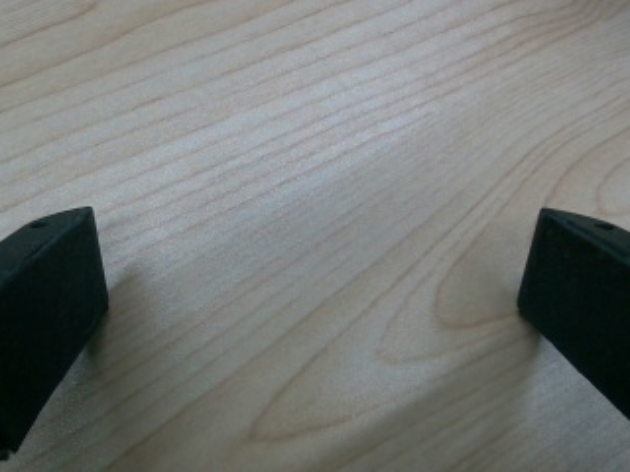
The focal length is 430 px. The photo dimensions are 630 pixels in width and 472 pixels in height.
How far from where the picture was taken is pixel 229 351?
91 mm

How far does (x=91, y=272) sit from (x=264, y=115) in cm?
6.2

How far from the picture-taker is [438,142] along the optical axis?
0.381 feet

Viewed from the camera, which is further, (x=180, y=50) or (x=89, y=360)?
(x=180, y=50)

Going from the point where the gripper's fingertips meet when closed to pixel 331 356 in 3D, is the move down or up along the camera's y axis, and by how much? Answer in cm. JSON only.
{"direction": "down", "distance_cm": 2.4}

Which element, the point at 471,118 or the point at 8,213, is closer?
the point at 8,213

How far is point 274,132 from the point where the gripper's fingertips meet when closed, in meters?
0.032

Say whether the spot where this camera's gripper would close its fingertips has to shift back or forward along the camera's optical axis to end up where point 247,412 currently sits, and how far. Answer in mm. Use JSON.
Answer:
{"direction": "back", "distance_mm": 25}

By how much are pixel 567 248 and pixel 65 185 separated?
109mm

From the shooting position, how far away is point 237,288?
0.316 ft

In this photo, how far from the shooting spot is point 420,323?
9.7cm

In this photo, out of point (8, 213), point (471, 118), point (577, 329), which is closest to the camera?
point (577, 329)

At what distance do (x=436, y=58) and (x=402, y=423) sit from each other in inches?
3.94

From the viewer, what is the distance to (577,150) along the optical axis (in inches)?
4.70

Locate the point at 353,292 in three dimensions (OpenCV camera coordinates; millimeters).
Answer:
(9, 13, 99)

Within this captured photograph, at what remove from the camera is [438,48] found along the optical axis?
0.129m

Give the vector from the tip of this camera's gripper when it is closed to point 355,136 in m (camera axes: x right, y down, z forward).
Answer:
(0.009, -0.028, 0.003)

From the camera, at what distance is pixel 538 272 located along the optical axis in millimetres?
85

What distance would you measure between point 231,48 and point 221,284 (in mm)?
71

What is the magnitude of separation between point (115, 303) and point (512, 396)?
0.088m

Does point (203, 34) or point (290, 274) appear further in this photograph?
point (203, 34)

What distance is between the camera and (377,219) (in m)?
0.106

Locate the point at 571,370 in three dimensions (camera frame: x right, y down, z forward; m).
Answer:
(0.055, 0.029, 0.097)

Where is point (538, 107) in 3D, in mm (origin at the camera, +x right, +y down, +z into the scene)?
(62, -36, 124)

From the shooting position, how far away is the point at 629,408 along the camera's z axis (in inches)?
2.72

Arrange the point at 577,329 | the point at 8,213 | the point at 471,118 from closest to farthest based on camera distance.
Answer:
the point at 577,329 → the point at 8,213 → the point at 471,118

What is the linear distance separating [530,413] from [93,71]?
0.138 meters
